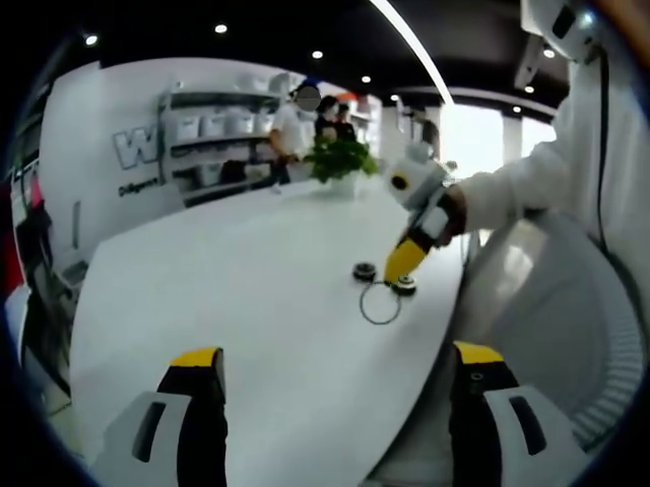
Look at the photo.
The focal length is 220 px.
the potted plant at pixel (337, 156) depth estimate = 0.898 m
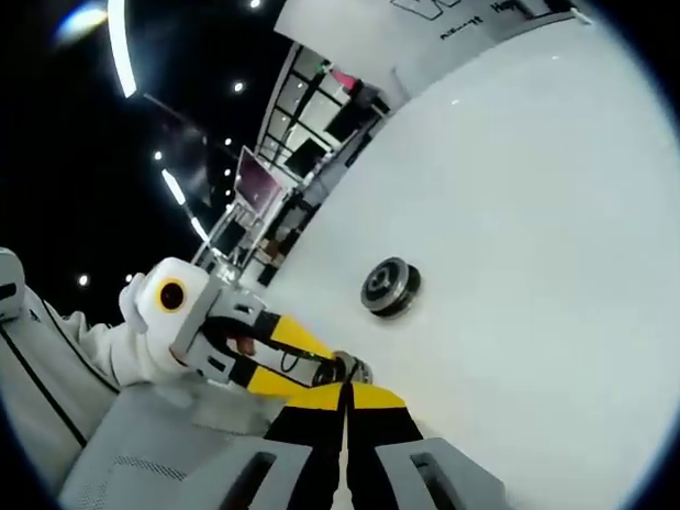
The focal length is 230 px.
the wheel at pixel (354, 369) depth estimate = 0.124 m
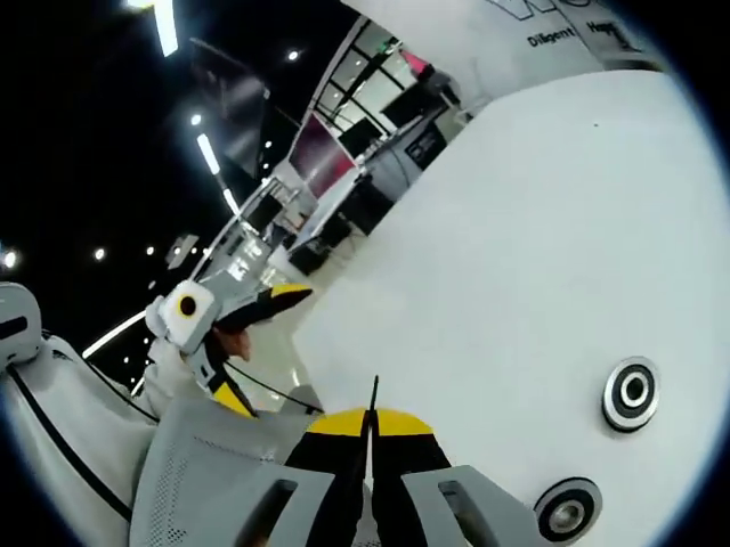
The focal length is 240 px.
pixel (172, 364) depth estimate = 0.221 m
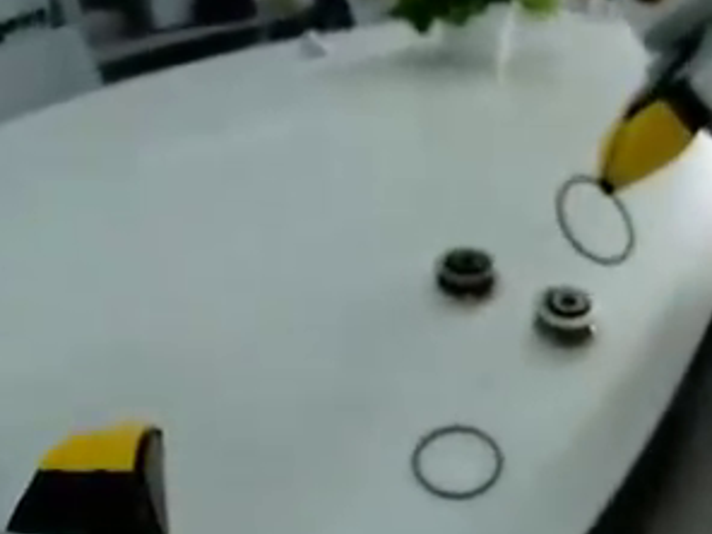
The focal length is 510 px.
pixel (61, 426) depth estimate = 0.269 m
